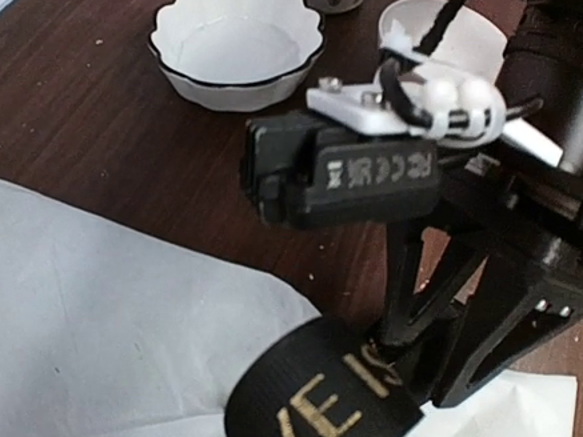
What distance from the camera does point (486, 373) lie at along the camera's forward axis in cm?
16.1

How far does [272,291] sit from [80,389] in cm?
10.1

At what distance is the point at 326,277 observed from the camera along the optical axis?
28.7cm

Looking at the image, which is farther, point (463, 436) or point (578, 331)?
point (578, 331)

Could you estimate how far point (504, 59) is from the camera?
157 millimetres

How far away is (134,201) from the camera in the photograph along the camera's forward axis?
0.980 ft

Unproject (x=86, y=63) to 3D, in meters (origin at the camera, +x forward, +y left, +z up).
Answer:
(0.358, 0.183, 0.141)

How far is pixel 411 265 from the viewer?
183 mm

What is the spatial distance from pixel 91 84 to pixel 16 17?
0.547 feet

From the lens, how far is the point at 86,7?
0.40m

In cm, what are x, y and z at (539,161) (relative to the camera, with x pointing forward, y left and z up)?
(12.8, -7.9, 1.8)

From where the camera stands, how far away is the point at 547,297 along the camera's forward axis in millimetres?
128

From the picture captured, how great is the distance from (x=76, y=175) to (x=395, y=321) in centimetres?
24.6

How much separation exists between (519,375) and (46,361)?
0.761ft

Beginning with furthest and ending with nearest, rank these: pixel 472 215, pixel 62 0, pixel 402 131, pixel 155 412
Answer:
1. pixel 62 0
2. pixel 155 412
3. pixel 472 215
4. pixel 402 131

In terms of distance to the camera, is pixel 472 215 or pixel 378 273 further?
pixel 378 273

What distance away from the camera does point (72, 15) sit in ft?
1.28

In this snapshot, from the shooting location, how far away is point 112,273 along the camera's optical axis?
197 mm

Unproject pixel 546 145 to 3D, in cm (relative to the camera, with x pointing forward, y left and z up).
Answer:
(12.6, -8.1, 2.3)

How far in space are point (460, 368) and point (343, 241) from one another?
15.7 cm

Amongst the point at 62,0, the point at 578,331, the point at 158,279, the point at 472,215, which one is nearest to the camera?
the point at 472,215

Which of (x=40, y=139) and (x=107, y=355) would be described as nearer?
(x=107, y=355)

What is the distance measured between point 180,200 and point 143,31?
19.3 centimetres
